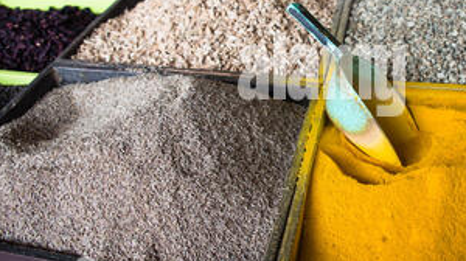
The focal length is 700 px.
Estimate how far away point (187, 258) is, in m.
0.863
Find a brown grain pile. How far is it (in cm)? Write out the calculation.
Position in the image: (215, 28)
Opposite edges: (81, 47), (330, 19)
Size in the image = √((330 - 81)² + (47 - 19)²) = 251 px
True size ≈ 42.6 cm
Distance = focal length × true size / size in the image = 700 × 42.6 / 251 = 118.8 cm
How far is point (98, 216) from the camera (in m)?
0.895
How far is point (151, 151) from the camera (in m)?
0.935
